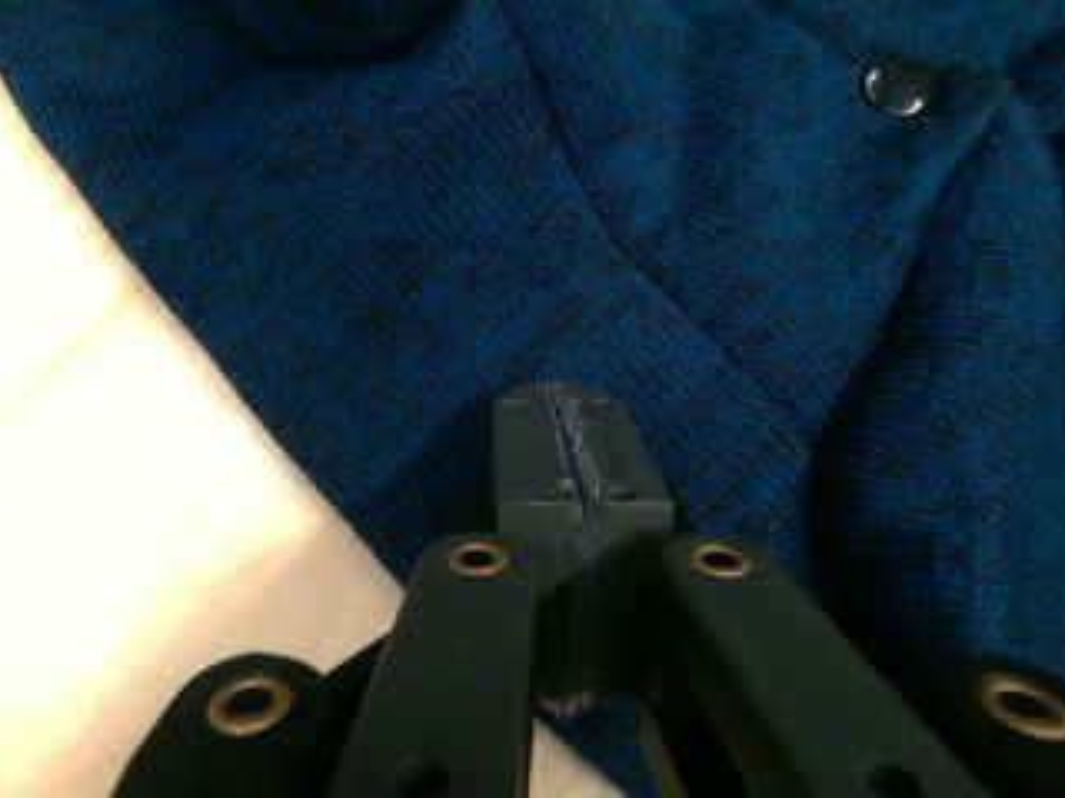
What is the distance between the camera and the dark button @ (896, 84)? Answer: Around 13.7 centimetres.
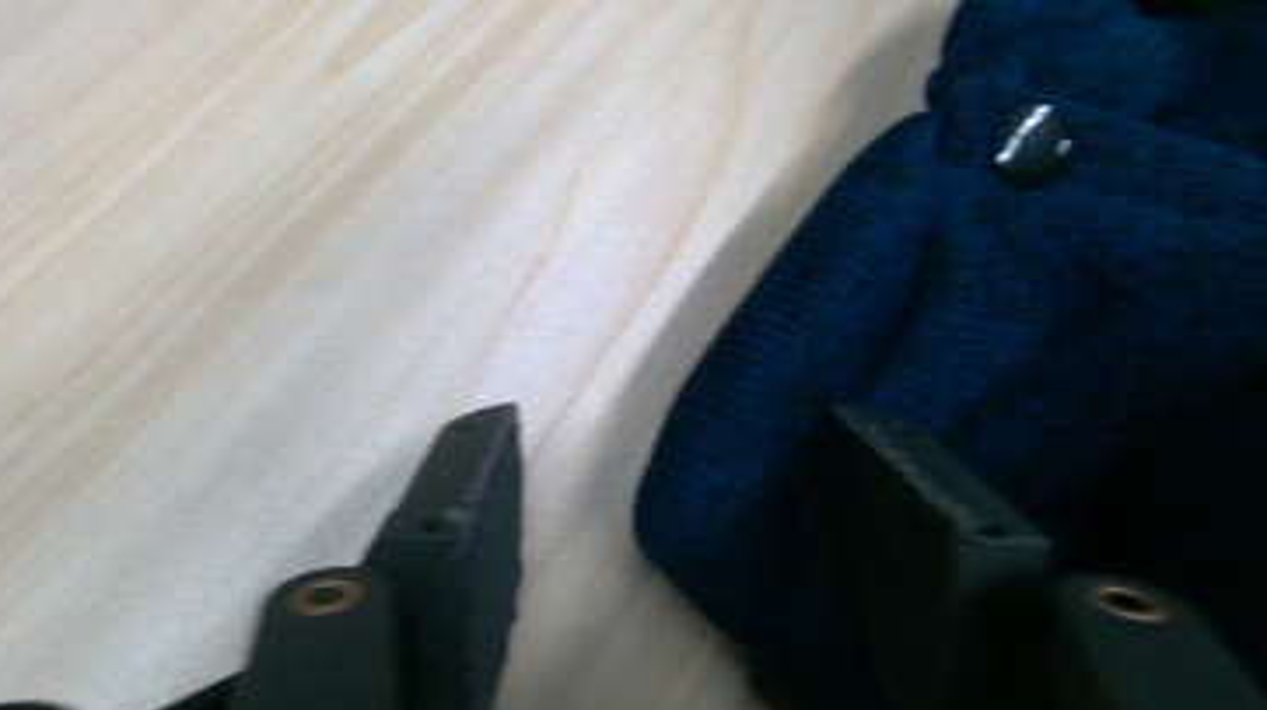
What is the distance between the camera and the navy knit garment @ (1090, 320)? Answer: Around 10.0 centimetres.
